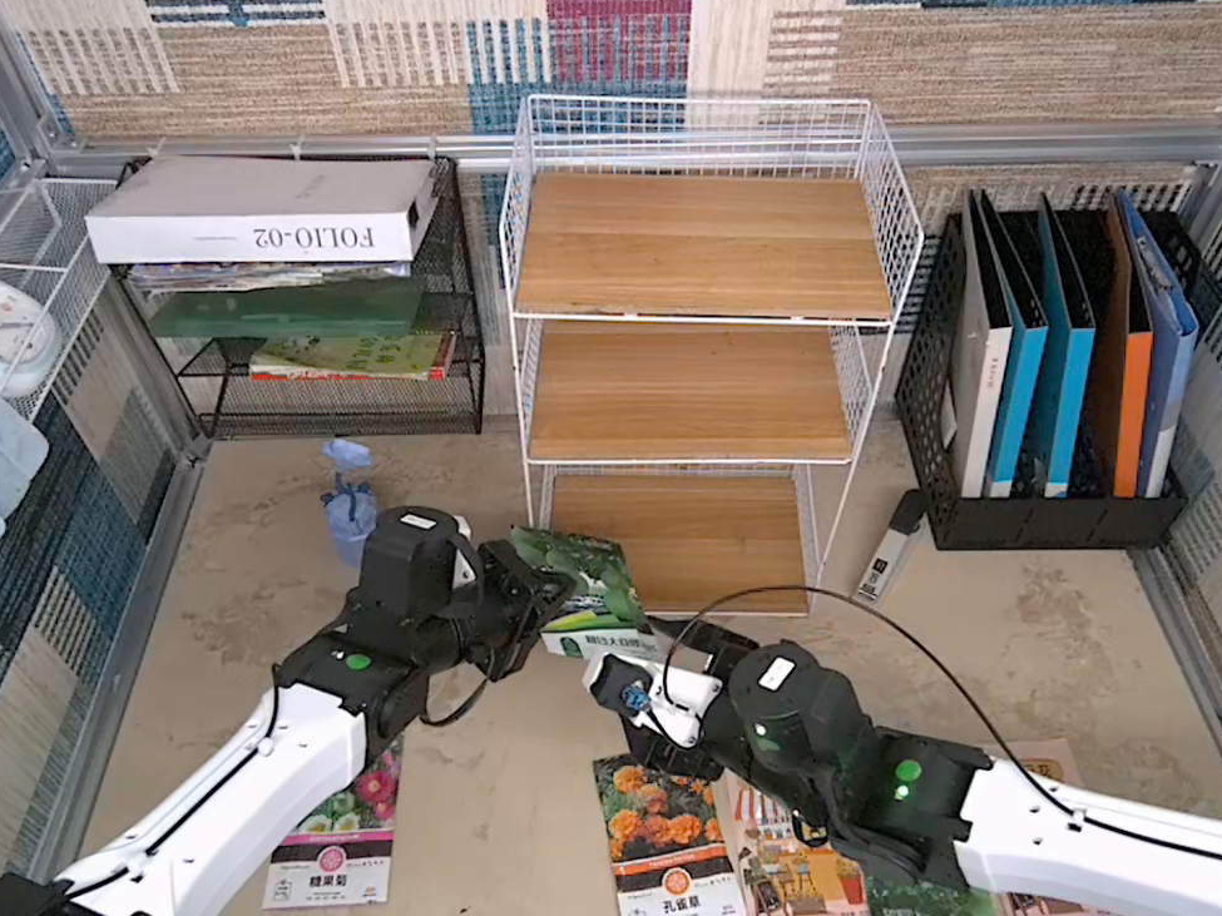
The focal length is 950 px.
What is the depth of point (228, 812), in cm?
49.4
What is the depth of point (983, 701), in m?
0.99
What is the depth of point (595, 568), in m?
0.85
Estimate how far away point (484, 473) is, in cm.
117.3
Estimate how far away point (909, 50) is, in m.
0.91
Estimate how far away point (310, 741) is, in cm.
54.8
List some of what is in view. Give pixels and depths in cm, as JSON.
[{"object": "blue file folder", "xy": [1171, 326], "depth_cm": 88.6}, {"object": "orange file folder", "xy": [1131, 437], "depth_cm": 98.9}, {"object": "green and red book", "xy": [426, 359], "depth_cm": 102.9}, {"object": "white folio box", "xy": [143, 202], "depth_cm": 85.2}, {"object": "magazine stack under box", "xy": [149, 281], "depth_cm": 79.7}, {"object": "white file folder", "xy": [985, 335], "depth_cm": 88.2}]
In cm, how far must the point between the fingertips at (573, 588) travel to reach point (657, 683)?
21.9
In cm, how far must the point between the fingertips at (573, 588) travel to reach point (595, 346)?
27.5
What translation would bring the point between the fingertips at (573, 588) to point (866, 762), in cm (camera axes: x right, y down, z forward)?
19.0, 8.9, -23.8
